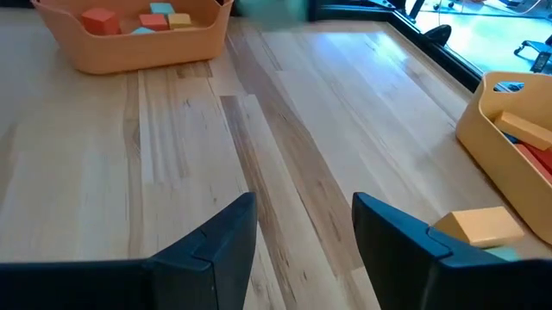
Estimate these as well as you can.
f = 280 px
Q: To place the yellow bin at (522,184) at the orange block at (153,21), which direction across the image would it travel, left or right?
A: left
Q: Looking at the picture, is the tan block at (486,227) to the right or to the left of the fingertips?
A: right
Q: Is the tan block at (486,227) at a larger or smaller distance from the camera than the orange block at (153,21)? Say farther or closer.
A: closer
